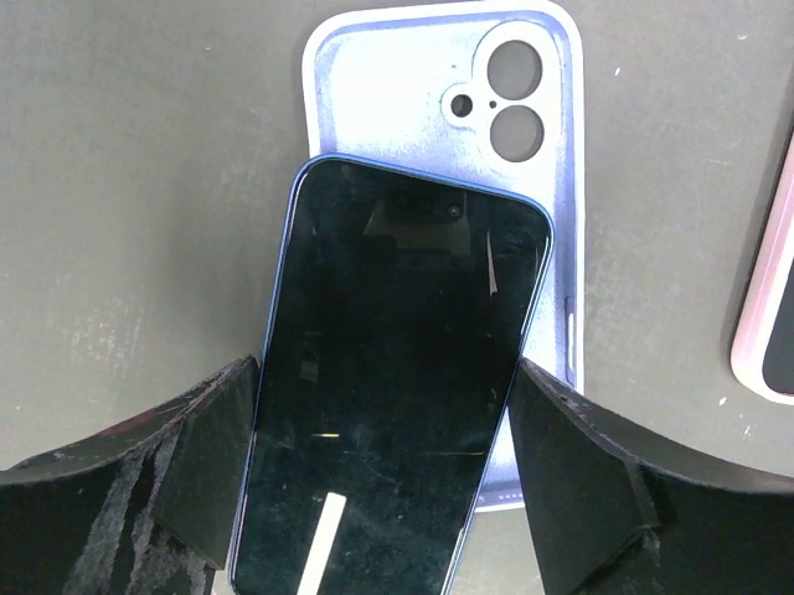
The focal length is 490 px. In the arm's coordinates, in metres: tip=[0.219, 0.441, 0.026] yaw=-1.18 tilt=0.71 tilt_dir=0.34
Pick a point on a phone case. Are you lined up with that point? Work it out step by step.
Phone case: pixel (387, 71)
Spot straight below the gripper: (384, 367)
Gap right in the picture ≈ 0.001 m
Gap up in the picture ≈ 0.086 m
Picture right, in the arm's axes = (cos(yaw), sin(yaw)) = (cos(-1.18), sin(-1.18)) = (0.381, -0.925)
Picture up, in the arm's axes = (-sin(yaw), cos(yaw)) = (0.925, 0.381)
Move = gap right × picture right + gap up × picture up = 0.001 × (0.381, -0.925) + 0.086 × (0.925, 0.381) = (0.080, 0.032) m
New position = tip + move = (0.219, 0.441) + (0.080, 0.032) = (0.299, 0.473) m
Length of the move = √(0.080² + 0.032²) = 0.086 m
Lined up (within 0.02 m)? 0.086 ≥ 0.02, so no
